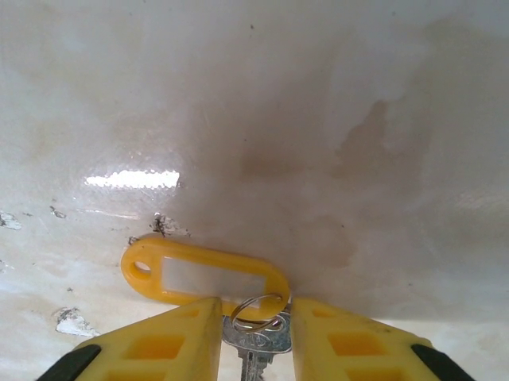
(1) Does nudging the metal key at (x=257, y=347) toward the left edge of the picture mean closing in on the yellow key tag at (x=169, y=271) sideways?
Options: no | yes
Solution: yes
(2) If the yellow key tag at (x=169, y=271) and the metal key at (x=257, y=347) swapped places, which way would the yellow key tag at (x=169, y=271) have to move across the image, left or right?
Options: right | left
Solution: right
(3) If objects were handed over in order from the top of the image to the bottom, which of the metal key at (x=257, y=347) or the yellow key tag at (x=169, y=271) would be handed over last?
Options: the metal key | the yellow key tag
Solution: the metal key
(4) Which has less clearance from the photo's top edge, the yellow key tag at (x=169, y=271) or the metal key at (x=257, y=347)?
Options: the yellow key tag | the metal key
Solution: the yellow key tag
